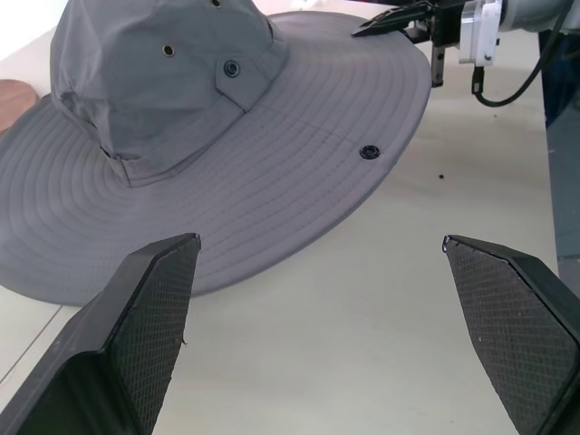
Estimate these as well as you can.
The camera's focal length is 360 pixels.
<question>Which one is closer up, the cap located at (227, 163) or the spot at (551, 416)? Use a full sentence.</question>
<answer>Of the cap located at (227, 163) and the spot at (551, 416), nearest the camera position is the spot at (551, 416).</answer>
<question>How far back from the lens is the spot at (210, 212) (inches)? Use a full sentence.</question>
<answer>From the viewpoint of this photo, the spot at (210, 212) is 6.9 inches away.</answer>
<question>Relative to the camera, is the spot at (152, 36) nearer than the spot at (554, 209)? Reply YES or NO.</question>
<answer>YES</answer>
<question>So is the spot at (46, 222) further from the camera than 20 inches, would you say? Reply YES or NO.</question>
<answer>NO</answer>
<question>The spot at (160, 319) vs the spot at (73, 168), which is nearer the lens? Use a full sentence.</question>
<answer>Of the two, the spot at (160, 319) and the spot at (73, 168), the one nearest the camera is the spot at (160, 319).</answer>
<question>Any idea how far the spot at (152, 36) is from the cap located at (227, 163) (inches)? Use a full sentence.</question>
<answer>The cap located at (227, 163) lies at a distance from the spot at (152, 36) of about 2.8 inches.</answer>
